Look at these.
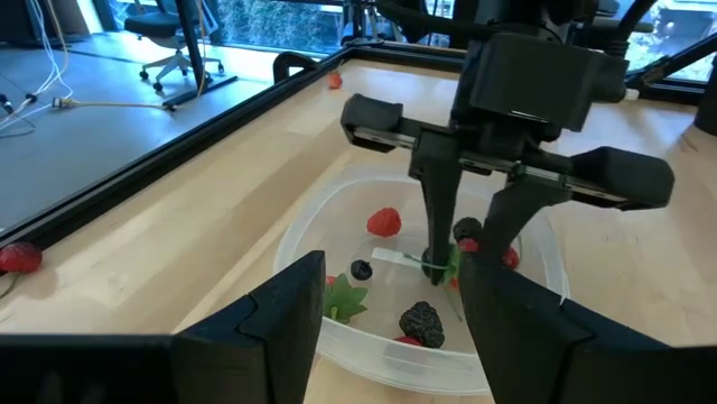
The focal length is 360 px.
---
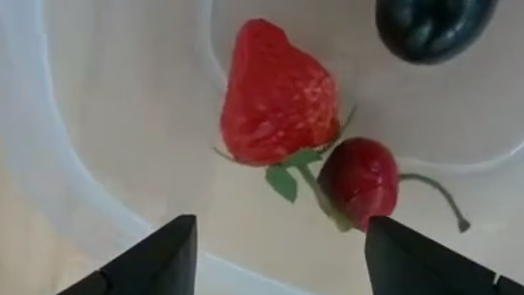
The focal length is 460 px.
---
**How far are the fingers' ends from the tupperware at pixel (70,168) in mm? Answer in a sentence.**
Distance is 88 mm.

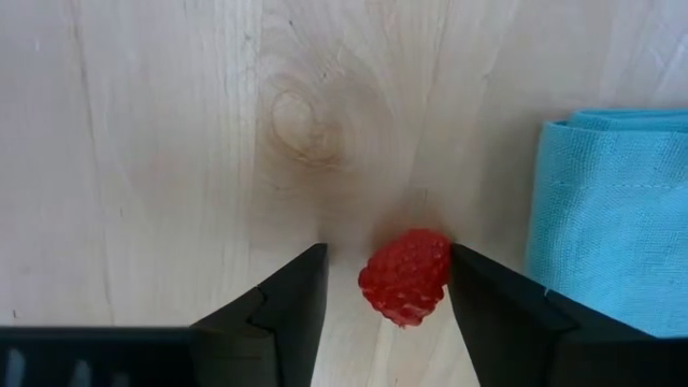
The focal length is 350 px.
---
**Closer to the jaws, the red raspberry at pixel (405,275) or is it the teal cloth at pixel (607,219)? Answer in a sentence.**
My pick is the red raspberry.

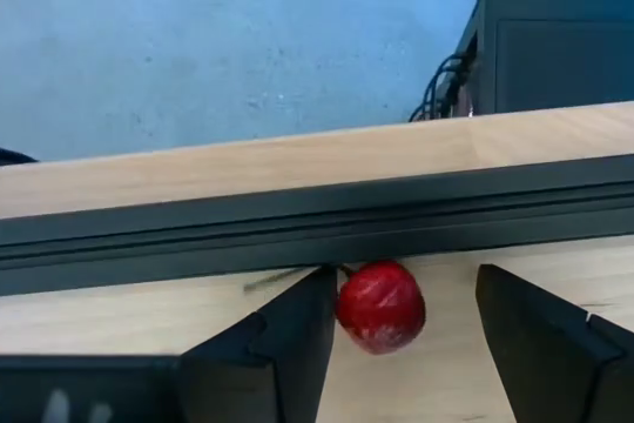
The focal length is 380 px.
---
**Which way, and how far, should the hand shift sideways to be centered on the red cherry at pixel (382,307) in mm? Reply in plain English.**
For the red cherry at pixel (382,307): 5 mm to the left.

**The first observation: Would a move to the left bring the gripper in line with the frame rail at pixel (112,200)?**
yep

